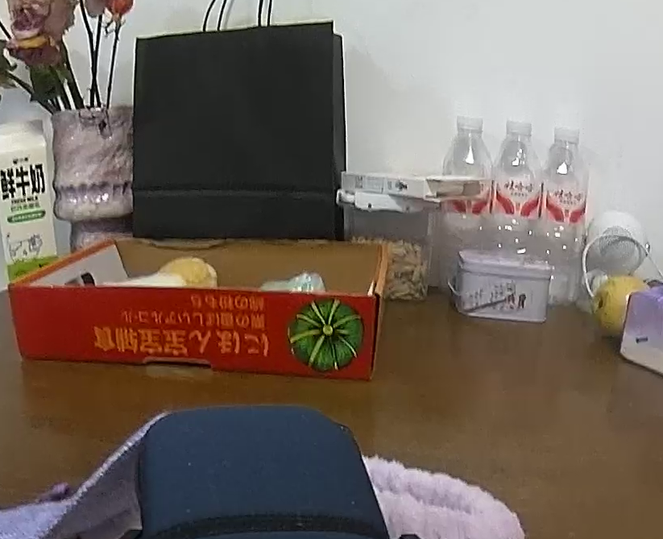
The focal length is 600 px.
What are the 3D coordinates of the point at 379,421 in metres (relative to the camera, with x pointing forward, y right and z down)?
(0.404, 0.034, 0.104)

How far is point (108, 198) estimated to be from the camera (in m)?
0.725

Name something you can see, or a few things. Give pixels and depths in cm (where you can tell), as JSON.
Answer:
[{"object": "open red cardboard box", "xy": [192, 333], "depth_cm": 47.5}, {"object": "fluffy lilac band", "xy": [450, 507]}]

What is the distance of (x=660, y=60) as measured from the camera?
0.687 meters

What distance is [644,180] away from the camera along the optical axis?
725 mm

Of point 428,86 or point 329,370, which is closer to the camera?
point 329,370

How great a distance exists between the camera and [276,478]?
0.439 ft

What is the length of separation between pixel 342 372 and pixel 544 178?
0.417 m

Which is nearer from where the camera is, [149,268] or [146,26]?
[149,268]

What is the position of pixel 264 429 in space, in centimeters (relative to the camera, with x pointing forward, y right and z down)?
(15.5, -1.8, 4.2)

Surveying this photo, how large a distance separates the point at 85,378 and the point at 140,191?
0.327 meters

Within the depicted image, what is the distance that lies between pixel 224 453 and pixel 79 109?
0.710m

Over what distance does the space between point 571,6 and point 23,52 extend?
67.3 cm

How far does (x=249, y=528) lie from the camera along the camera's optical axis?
115 mm

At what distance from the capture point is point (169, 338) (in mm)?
478

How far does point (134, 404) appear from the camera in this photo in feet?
1.369

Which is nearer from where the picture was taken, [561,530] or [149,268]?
[561,530]

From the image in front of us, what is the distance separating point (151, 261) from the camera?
70.3 centimetres
